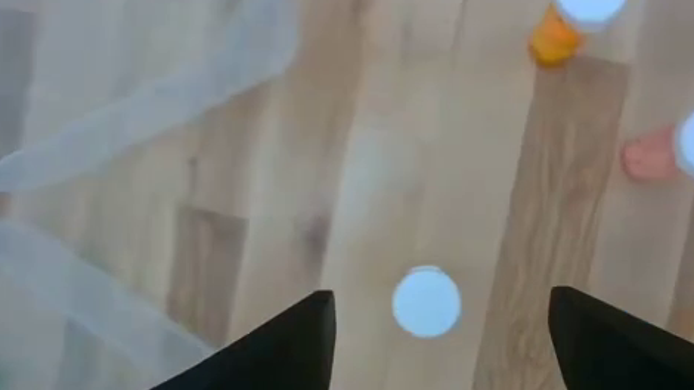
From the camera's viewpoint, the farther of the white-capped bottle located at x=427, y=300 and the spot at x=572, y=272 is the spot at x=572, y=272.
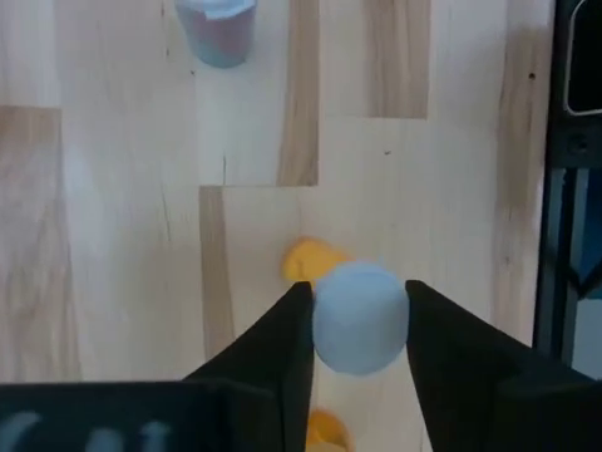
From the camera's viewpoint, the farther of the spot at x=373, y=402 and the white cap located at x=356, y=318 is the spot at x=373, y=402.
